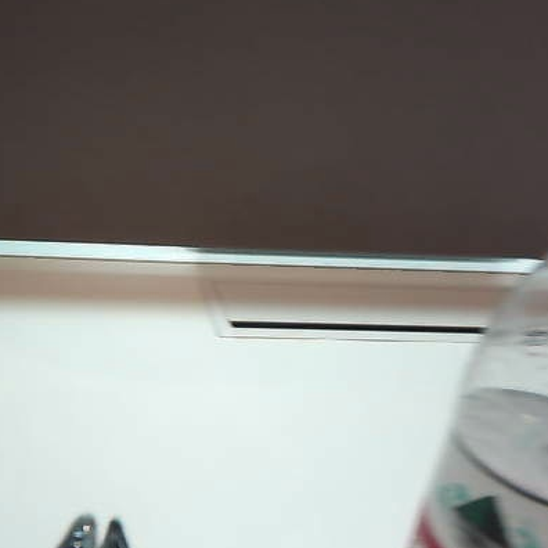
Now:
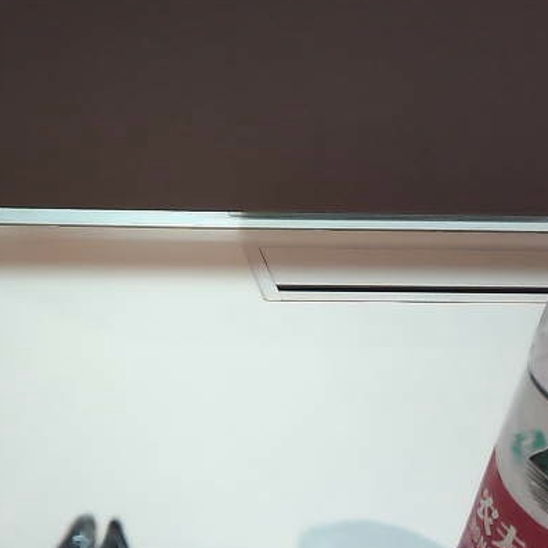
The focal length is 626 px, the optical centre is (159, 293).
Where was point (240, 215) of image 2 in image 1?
[195, 250]
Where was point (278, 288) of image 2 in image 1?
[233, 325]
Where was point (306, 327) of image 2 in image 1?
[257, 364]
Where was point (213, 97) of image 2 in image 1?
[171, 139]
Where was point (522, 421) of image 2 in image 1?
[447, 475]
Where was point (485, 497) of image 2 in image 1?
[415, 543]
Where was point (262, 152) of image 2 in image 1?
[217, 192]
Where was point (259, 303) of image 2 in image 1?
[213, 339]
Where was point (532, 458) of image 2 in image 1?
[456, 510]
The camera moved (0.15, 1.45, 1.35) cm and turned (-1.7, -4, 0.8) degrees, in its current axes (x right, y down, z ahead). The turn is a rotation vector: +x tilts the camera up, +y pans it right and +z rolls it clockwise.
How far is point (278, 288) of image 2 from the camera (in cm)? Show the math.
Match in image 1: (233, 325)
Lens distortion: small
Corrected for the turn = (233, 325) rotated by (1.7, 4, -0.8) degrees = (278, 305)
Parallax in y = 305 - 288 = 17 px
Pixels from centre = 305 - 293 = 12 px
Depth = (focal length × move down - pixels from centre × move ahead) / parallax = (626 × 1.45 - 12 × 1.35) / 17 = (907.7 - 16.2) / 17 = 891.5 / 17 = 52.4 cm
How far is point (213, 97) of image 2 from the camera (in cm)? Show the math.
Match in image 1: (171, 139)
Lens distortion: small
Corrected for the turn = (171, 139) rotated by (1.7, 4, -0.8) degrees = (213, 118)
Parallax in y = 118 - 97 = 21 px
Pixels from centre = 118 - 293 = -175 px
Depth = (focal length × move down - pixels from centre × move ahead) / parallax = (626 × 1.45 - (-175) × 1.35) / 21 = (907.7 - (-236.25)) / 21 = 1143.95 / 21 = 54.5 cm
